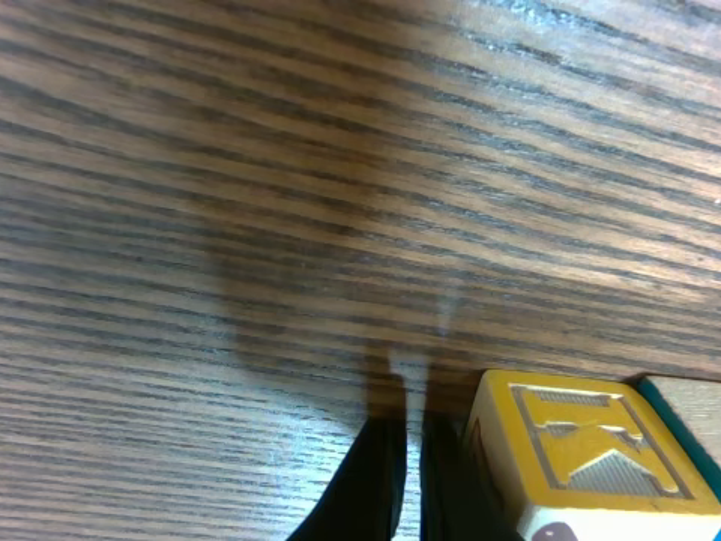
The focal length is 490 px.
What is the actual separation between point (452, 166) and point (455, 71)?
0.013 metres

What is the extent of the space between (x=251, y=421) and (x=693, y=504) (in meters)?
0.074

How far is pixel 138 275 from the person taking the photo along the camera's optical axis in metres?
0.081

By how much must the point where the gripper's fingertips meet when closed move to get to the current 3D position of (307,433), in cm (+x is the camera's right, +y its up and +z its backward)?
(-1.7, 0.2, -0.1)

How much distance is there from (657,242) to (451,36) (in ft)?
0.155

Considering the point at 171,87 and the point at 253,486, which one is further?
the point at 253,486

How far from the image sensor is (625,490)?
0.065 metres

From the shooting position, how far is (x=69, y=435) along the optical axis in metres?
0.096

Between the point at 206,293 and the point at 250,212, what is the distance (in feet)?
0.054

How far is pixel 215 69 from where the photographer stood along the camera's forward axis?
2.65 inches

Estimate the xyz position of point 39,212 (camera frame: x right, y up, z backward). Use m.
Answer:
(-0.048, 0.009, -0.077)

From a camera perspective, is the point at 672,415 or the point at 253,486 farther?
the point at 253,486

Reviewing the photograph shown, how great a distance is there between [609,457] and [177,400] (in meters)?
0.074

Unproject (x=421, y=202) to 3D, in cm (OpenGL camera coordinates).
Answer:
(0.9, 1.1, -7.5)

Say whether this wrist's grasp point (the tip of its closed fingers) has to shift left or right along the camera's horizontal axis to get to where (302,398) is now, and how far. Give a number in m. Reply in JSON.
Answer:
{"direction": "left", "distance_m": 0.017}

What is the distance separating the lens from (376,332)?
86mm

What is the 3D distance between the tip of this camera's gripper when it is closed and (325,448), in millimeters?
14

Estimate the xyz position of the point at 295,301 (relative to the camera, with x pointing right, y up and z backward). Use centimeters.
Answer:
(-1.1, -0.5, -8.3)

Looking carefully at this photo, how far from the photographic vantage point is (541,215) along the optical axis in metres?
0.075

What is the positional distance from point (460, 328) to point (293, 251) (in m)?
0.032

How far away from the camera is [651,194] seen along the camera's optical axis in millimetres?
74

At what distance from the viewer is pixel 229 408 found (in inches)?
3.67

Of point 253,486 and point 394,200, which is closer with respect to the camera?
point 394,200

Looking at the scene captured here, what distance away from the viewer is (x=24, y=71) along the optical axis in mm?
68
